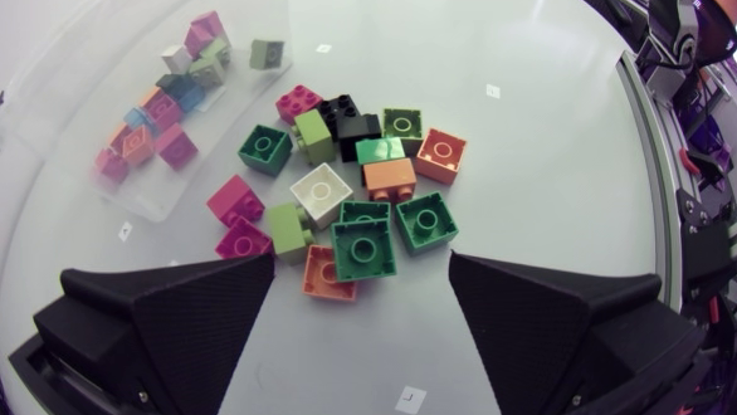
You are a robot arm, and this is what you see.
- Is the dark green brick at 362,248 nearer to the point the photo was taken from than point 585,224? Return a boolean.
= true
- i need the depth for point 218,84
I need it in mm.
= 201
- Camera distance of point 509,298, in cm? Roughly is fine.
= 6
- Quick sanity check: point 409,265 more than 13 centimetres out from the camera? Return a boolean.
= true
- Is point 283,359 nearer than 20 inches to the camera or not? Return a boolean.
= true
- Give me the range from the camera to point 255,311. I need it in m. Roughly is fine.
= 0.09
